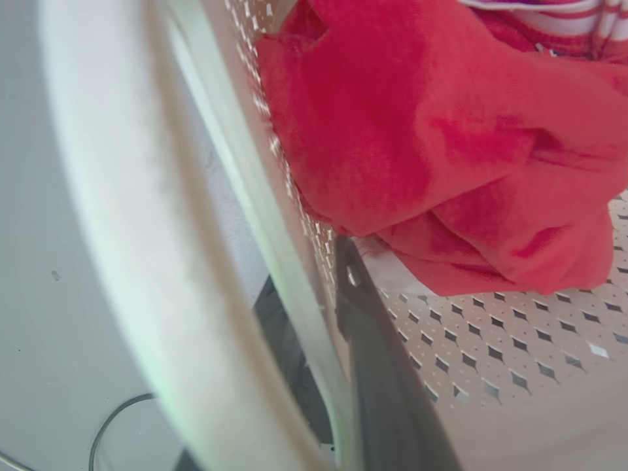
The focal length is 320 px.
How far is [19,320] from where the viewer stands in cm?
41.0

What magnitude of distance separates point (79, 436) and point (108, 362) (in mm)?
123

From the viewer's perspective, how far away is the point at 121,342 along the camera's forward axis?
41.2 centimetres

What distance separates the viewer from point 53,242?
1.330 feet

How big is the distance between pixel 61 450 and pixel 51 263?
0.261 metres

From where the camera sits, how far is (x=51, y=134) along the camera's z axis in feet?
1.230

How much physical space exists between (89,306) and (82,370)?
0.281ft

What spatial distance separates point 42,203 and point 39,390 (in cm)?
24.5

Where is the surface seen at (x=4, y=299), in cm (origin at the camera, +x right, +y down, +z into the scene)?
(-38.9, 8.1, 40.7)

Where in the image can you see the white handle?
[126,229]

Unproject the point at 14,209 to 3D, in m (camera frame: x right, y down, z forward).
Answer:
(-0.369, -0.033, 0.398)

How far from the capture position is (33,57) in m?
0.365

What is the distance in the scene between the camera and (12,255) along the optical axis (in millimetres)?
404

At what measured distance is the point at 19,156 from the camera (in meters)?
0.387

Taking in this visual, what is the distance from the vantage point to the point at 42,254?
406mm
